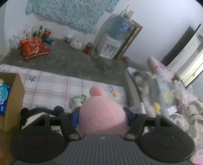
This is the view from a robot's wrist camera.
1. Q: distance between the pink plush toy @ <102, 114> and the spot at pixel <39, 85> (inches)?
15.0 inches or so.
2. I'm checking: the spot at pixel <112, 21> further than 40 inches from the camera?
Yes
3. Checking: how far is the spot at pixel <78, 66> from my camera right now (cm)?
It's about 117.9 centimeters away.
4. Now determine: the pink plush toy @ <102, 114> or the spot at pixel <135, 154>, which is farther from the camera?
It's the pink plush toy @ <102, 114>.
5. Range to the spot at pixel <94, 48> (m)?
Close to 1.617 meters.
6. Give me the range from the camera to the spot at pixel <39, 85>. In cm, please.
Roughly 36.1 centimeters.
